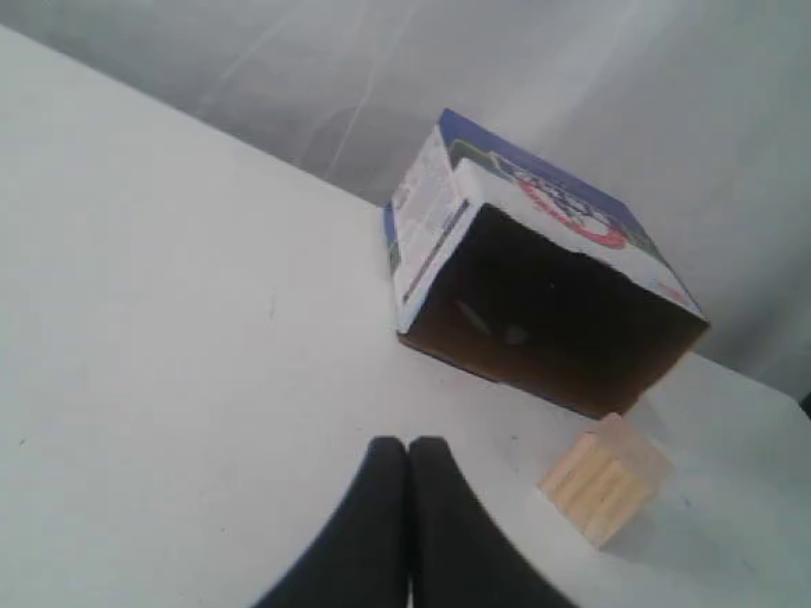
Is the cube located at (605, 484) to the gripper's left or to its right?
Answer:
right
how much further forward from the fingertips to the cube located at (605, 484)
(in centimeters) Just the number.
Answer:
29.7
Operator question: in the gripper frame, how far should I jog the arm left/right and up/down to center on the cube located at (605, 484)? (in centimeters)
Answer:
right by 14.1, down by 20.9
